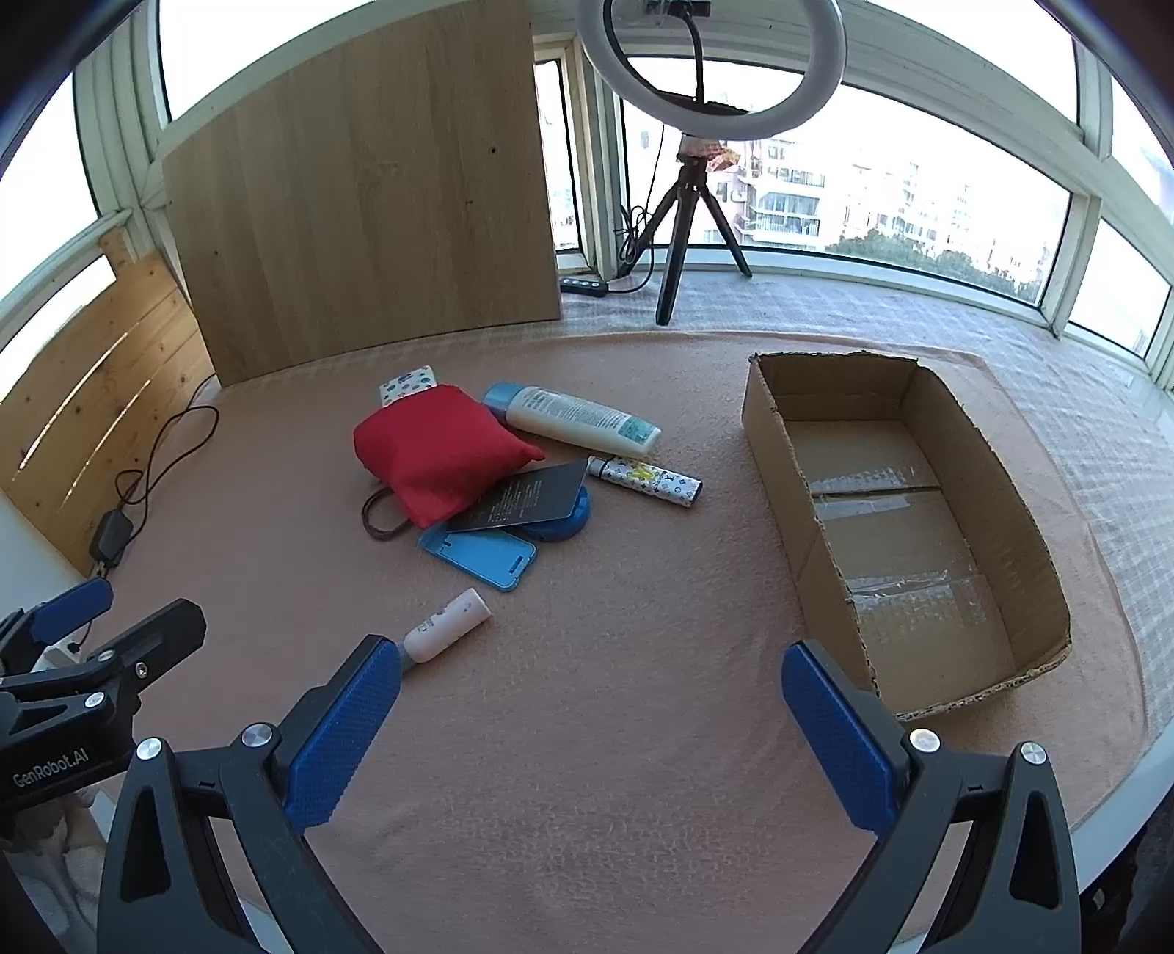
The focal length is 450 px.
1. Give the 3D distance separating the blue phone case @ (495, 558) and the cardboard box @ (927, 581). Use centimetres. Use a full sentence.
The cardboard box @ (927, 581) lies at a distance from the blue phone case @ (495, 558) of about 29 cm.
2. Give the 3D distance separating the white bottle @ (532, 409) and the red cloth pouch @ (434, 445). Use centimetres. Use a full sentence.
The red cloth pouch @ (434, 445) lies at a distance from the white bottle @ (532, 409) of about 8 cm.
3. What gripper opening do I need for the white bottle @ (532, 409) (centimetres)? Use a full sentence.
Width-wise, the white bottle @ (532, 409) comes in at 4 cm.
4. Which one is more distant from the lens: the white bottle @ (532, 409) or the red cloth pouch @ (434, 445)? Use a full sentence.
In this photo, of the white bottle @ (532, 409) and the red cloth pouch @ (434, 445), the more distant one is the white bottle.
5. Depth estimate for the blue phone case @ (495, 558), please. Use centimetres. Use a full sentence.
From the lens, the blue phone case @ (495, 558) is about 29 cm away.
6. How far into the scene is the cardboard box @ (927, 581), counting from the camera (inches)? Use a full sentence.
Seen from the camera, the cardboard box @ (927, 581) lies at a depth of 9 in.
